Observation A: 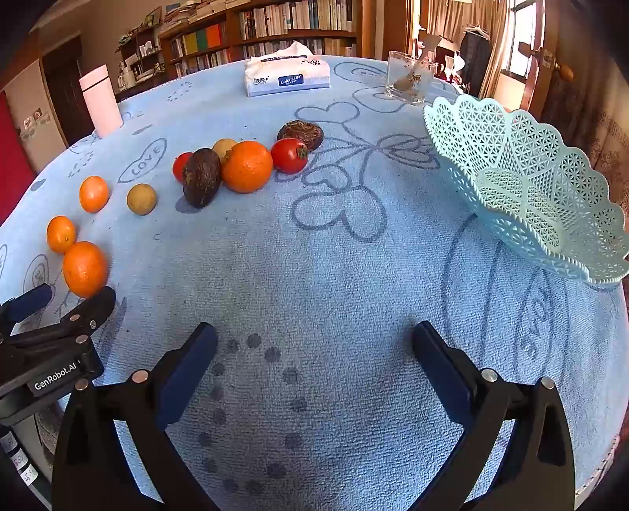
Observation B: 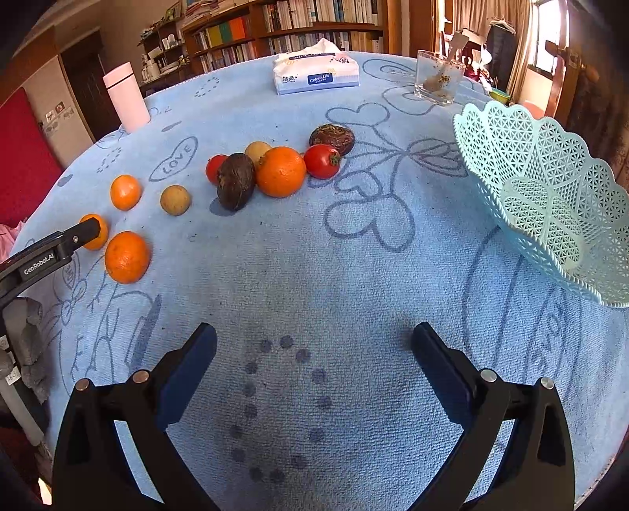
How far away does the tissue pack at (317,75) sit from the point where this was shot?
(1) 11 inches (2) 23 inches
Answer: 1
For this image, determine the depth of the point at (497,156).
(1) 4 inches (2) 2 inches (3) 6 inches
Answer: 3
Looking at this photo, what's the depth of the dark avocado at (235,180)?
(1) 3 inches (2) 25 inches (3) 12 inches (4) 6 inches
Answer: 4
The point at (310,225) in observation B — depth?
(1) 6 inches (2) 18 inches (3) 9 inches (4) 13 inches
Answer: 1
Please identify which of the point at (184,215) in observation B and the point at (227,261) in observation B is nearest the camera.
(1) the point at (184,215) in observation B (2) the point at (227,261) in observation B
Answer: 2
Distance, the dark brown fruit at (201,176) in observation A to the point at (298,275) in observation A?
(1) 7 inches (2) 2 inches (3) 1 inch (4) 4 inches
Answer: 4
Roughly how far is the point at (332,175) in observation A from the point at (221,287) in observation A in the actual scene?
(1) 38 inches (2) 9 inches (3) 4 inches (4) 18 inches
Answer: 3
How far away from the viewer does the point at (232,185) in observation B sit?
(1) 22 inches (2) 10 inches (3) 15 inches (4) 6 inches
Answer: 4
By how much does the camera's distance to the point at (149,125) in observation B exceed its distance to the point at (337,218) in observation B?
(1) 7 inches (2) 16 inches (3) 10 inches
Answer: 1
